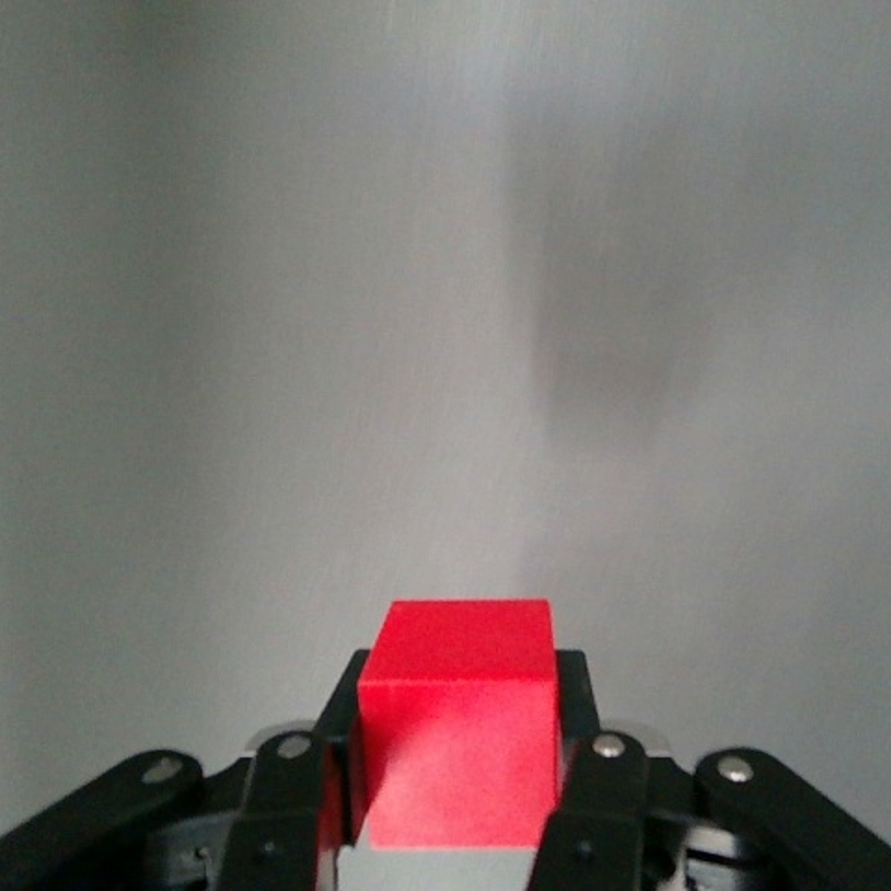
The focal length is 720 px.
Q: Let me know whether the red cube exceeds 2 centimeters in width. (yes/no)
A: Yes
